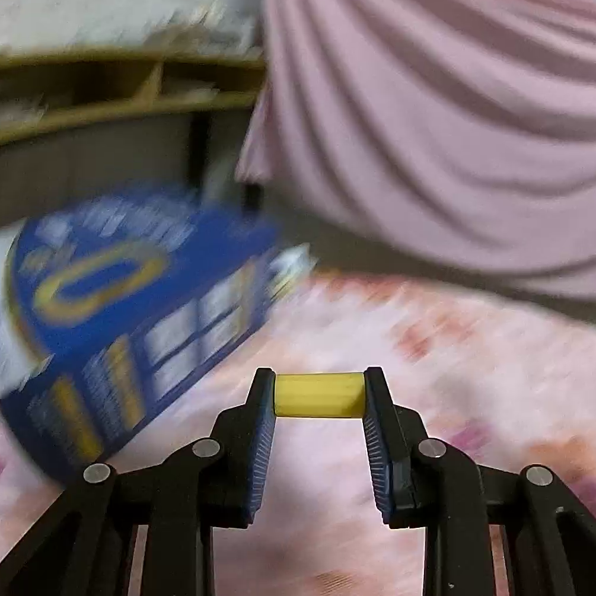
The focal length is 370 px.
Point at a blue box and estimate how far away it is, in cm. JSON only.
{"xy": [118, 326], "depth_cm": 12.4}
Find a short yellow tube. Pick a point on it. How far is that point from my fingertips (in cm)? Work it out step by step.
Where the fingertips would meet: pixel (314, 381), depth ≈ 13.1 cm
Short yellow tube: pixel (318, 394), depth ≈ 10.8 cm
Forward = object depth − fingertip depth = 10.8 − 13.1 = -2.3 cm
Right of the fingertips ≈ 0.1 cm
Down from the fingertips ≈ -0.2 cm
Total distance = √(forward² + right² + down²) = √((-2.3)² + 0.1² + (-0.2)²) = 2.3 cm
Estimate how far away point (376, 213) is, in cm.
108.0
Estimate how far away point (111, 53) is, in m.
0.53
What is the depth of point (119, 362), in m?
0.13
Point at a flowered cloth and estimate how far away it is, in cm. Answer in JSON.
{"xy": [491, 362], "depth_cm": 28.2}
